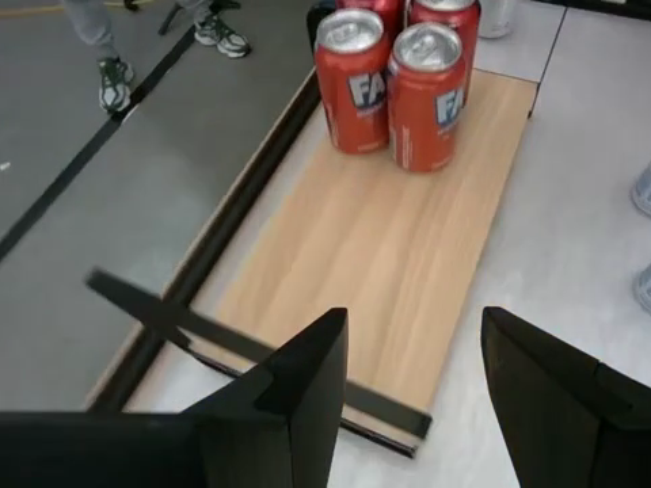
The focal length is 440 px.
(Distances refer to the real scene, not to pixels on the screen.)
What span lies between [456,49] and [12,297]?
167.0 cm

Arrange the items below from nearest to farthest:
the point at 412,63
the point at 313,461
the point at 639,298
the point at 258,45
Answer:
1. the point at 313,461
2. the point at 412,63
3. the point at 639,298
4. the point at 258,45

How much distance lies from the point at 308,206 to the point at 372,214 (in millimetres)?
61

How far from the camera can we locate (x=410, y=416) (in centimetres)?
30.7

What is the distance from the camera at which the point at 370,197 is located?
0.415m

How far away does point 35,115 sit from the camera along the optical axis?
6.458 feet

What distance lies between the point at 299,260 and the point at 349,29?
19.7 centimetres

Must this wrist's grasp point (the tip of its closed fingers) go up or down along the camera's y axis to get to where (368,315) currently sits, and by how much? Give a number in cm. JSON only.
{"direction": "down", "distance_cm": 3.8}

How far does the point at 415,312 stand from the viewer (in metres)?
0.352

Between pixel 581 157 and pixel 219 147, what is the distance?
58.23 inches

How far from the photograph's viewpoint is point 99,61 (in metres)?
1.898

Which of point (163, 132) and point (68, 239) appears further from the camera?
point (163, 132)

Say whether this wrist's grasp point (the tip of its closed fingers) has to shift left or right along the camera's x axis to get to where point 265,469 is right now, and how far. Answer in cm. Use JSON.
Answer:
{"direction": "left", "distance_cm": 2.9}

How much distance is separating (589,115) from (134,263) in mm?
1414

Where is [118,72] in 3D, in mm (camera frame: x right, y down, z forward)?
(-853, -713, 1919)

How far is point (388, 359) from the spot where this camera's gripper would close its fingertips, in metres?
0.240

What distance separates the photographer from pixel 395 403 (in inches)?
12.39

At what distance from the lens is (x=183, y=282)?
0.434 metres

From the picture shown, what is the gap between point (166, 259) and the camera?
4.967 feet

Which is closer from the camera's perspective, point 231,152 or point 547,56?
point 547,56

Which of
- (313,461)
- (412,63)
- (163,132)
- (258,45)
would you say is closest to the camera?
(313,461)

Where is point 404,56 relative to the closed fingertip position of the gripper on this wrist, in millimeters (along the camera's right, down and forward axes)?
(39, -164, 223)

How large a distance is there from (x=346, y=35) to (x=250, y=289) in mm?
223

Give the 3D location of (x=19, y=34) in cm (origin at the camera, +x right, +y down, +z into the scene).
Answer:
(-146.9, -101.3, 228.3)

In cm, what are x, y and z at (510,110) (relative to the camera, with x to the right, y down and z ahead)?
(19.6, -14.2, 44.8)

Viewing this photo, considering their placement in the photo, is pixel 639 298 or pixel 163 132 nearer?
pixel 639 298

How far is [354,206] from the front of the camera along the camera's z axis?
41.3 cm
